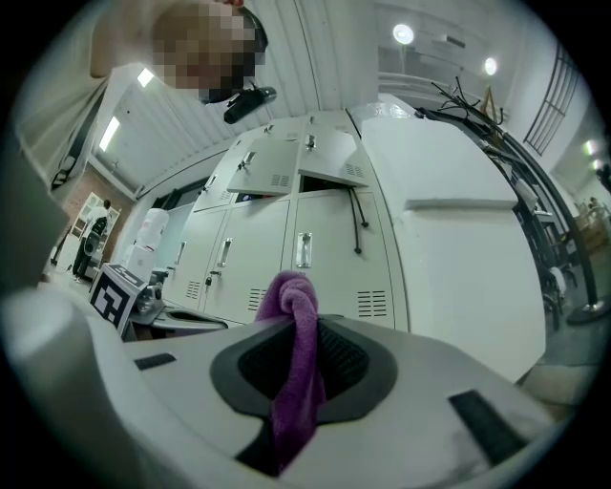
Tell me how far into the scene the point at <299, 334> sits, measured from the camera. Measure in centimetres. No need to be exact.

approximately 9 centimetres

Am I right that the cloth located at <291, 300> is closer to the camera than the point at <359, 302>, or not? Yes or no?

yes

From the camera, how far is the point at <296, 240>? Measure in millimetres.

approximately 427 millimetres

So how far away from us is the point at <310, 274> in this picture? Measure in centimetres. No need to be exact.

approximately 37 centimetres

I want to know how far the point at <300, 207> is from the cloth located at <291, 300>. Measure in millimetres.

approximately 408 millimetres

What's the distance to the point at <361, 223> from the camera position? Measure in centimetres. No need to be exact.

approximately 39 centimetres

